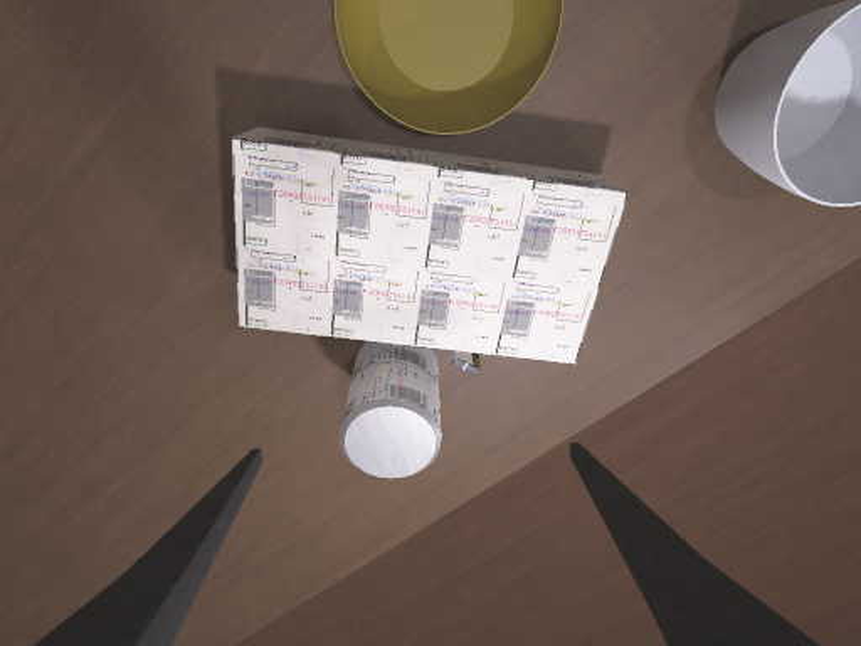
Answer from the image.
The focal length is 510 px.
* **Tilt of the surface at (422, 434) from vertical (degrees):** 89
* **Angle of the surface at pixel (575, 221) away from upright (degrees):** 90
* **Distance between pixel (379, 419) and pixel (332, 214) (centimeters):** 14.5
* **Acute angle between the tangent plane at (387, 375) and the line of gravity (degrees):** 0
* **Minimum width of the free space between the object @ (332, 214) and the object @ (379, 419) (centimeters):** 1.7
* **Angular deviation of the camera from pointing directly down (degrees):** 27
